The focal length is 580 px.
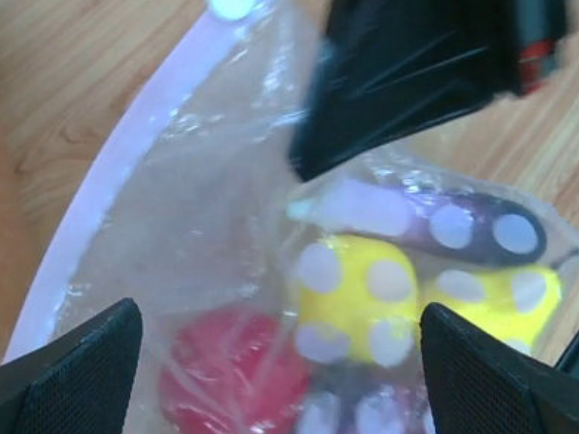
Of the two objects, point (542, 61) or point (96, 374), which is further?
point (542, 61)

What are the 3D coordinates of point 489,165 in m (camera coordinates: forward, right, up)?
(0.451, 0.155, 0.040)

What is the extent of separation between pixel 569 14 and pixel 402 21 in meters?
0.05

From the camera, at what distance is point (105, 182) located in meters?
0.23

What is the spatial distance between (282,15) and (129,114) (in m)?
0.07

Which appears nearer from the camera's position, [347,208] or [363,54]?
[363,54]

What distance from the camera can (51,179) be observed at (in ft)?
1.33

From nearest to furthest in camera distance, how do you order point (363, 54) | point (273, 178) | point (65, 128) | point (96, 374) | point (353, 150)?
point (96, 374) → point (363, 54) → point (353, 150) → point (273, 178) → point (65, 128)

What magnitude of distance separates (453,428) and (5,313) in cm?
26.0

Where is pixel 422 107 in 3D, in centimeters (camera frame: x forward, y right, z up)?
(21.7, 4.9, 4.0)

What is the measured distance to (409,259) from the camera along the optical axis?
0.31m

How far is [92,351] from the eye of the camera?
0.11 m

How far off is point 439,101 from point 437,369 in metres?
0.12

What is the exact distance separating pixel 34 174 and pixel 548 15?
0.34 meters

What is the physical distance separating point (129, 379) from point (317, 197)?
170mm

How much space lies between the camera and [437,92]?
21.4cm

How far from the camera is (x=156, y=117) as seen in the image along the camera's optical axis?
0.22 meters

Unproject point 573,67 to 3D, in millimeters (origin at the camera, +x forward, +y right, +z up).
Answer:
(490, 238, 125)

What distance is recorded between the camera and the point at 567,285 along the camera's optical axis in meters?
0.42

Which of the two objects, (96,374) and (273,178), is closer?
(96,374)

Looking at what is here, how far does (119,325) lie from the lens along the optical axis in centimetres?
13.1

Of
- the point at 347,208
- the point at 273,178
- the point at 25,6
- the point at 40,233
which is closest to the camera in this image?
the point at 273,178

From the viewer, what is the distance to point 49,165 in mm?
410
